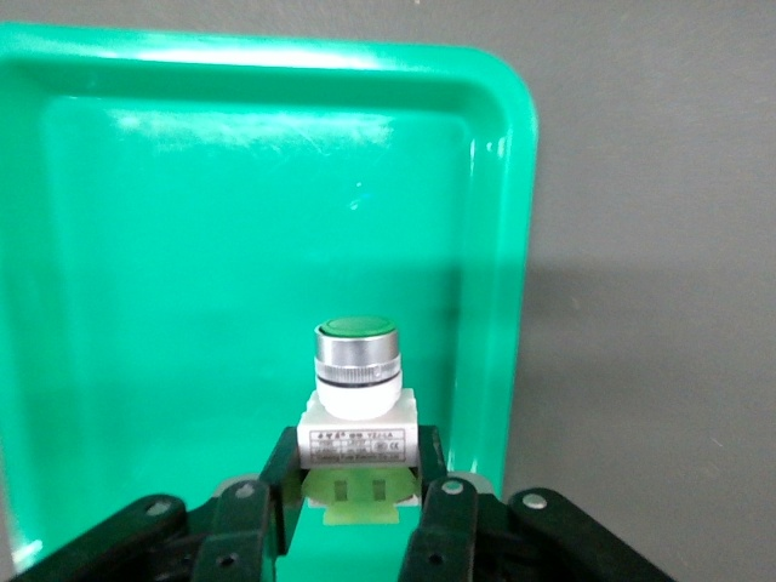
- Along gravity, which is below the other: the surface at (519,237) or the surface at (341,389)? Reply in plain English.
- The surface at (519,237) is lower.
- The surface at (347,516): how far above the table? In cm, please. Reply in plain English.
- Its height is 12.1 cm.
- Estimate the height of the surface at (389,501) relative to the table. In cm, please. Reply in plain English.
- Its height is 12.1 cm.
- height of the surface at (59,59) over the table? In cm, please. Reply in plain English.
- Its height is 2.3 cm.
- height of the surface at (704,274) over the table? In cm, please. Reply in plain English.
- Its height is 0.0 cm.
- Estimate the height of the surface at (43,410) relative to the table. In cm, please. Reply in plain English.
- It's 1.8 cm up.
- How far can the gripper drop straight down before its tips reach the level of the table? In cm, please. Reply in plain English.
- The tips are 10.4 cm up.
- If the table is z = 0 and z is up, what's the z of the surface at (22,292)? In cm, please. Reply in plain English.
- Its height is 1.9 cm.
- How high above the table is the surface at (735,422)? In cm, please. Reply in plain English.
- It's 0.0 cm up.
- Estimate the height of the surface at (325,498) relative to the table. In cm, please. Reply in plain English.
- Its height is 12.0 cm.
